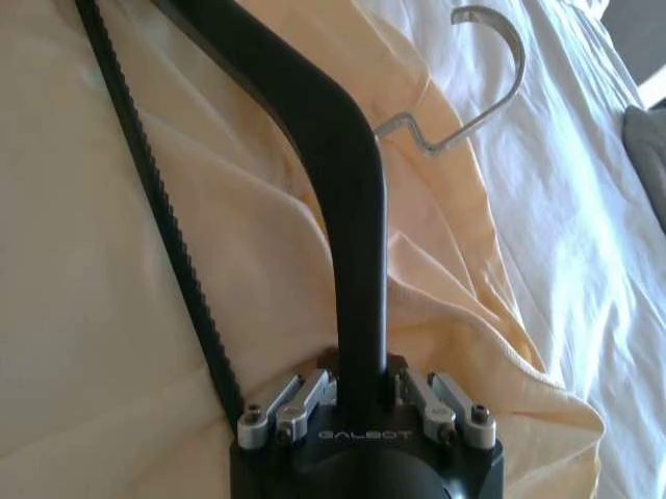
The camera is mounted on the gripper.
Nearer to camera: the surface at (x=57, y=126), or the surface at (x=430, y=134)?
the surface at (x=57, y=126)
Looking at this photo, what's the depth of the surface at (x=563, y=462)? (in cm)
roughly 24.7 centimetres
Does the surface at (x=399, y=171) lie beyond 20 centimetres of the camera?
yes
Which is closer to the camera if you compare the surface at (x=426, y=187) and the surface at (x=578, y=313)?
the surface at (x=426, y=187)
